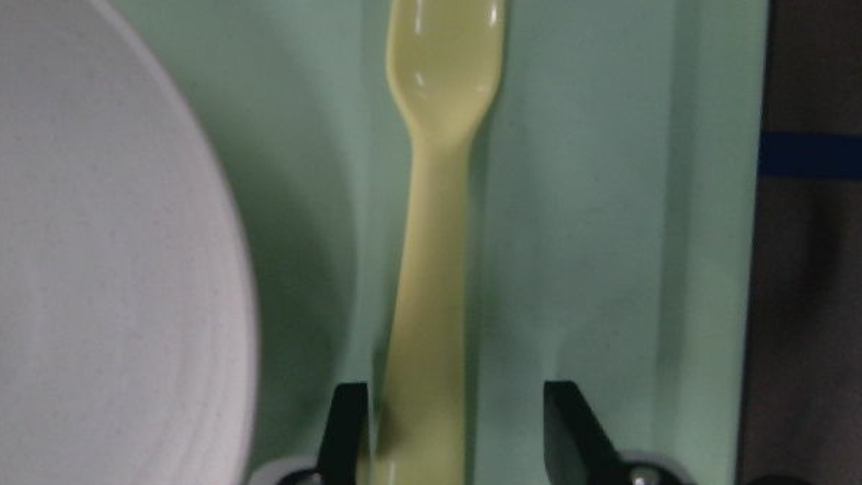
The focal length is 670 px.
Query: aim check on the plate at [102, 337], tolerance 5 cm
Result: no
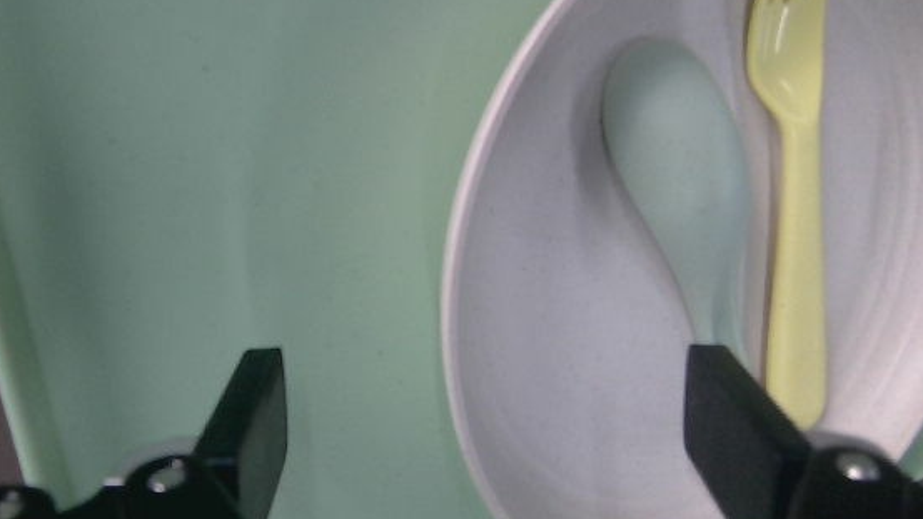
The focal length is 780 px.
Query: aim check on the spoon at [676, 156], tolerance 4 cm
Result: no
